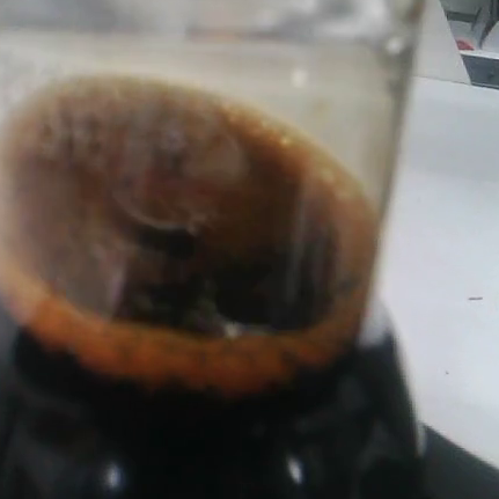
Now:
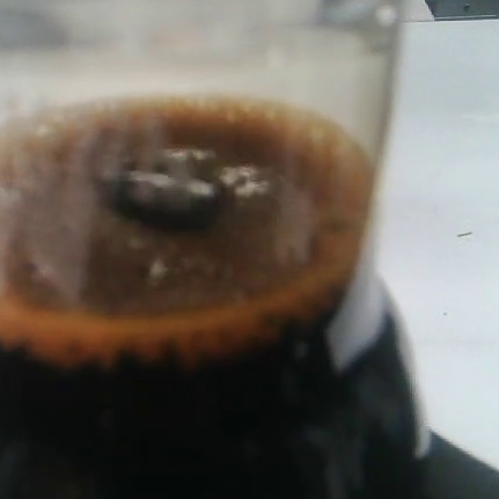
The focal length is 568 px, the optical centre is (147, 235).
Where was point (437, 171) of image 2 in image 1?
[455, 232]
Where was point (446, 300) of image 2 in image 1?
[450, 359]
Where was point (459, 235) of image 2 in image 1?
[469, 298]
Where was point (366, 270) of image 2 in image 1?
[376, 315]
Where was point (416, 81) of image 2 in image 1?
[444, 140]
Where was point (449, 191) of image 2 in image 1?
[465, 254]
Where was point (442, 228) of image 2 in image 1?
[454, 288]
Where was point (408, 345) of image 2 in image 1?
[408, 396]
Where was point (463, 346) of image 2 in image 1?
[462, 407]
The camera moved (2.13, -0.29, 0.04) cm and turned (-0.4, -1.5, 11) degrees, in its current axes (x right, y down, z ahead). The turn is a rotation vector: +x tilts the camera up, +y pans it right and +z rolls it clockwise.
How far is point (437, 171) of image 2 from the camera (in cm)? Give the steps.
In image 1: (455, 232)
Lens distortion: small
Without the rotation = (455, 232) rotated by (0.4, 1.5, -11) degrees = (468, 167)
Shift in x = 468 − 437 = 31 px
Pixels from centre = 468 − 147 = 321 px
Depth = (focal length × move right − pixels from centre × move ahead) / shift = (568 × 2.13 − 321 × 0.04) / 31 = (1209.84 − 12.84) / 31 = 1197 / 31 = 38.6 cm
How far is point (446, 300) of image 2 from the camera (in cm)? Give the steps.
In image 1: (450, 359)
Lens distortion: small
Without the rotation = (450, 359) rotated by (0.4, 1.5, -11) degrees = (487, 294)
Shift in x = 487 − 446 = 41 px
Pixels from centre = 487 − 147 = 340 px
Depth = (focal length × move right − pixels from centre × move ahead) / shift = (568 × 2.13 − 340 × 0.04) / 41 = (1209.84 − 13.6) / 41 = 1196.24 / 41 = 29.2 cm
